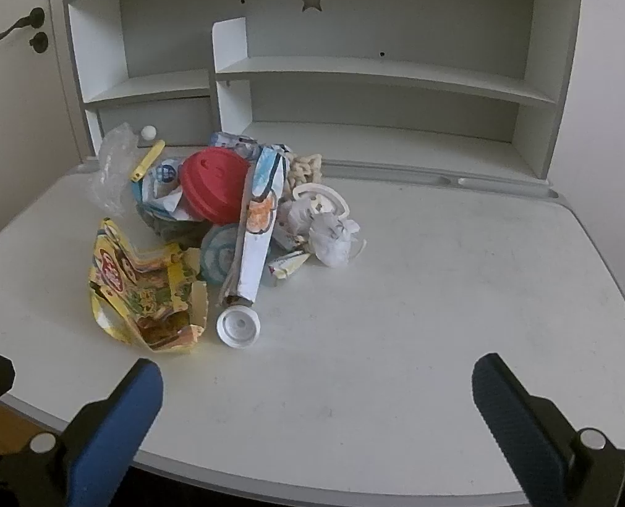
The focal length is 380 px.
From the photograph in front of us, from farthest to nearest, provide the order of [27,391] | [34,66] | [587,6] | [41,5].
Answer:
[34,66], [41,5], [587,6], [27,391]

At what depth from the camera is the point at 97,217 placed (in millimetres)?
424

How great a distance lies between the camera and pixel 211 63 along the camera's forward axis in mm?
465

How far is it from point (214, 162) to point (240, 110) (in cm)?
30.1

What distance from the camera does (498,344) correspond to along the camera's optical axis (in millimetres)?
267

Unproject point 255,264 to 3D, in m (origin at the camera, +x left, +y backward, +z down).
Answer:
(0.043, -0.283, 0.008)

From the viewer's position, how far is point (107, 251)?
0.280 meters

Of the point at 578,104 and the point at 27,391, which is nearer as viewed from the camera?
the point at 27,391

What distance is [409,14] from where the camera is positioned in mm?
505

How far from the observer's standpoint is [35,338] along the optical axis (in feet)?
0.888

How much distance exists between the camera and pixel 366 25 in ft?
1.738

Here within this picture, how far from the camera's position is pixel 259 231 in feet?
0.962

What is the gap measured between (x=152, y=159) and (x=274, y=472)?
0.305 m

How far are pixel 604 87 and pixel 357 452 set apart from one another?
2.511 ft

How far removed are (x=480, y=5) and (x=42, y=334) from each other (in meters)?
0.724

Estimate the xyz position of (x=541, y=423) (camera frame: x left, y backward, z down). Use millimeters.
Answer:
(-53, -70, 40)

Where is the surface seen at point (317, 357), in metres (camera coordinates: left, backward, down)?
(-0.003, -0.267, 0.075)

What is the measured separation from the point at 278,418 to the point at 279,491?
0.167 feet

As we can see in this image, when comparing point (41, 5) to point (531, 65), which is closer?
point (531, 65)

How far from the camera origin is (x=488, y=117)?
1.927 ft

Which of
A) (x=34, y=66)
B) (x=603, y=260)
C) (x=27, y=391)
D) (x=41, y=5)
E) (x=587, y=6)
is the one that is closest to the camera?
(x=27, y=391)

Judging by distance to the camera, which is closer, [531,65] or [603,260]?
[603,260]

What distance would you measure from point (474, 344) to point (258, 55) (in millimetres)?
562
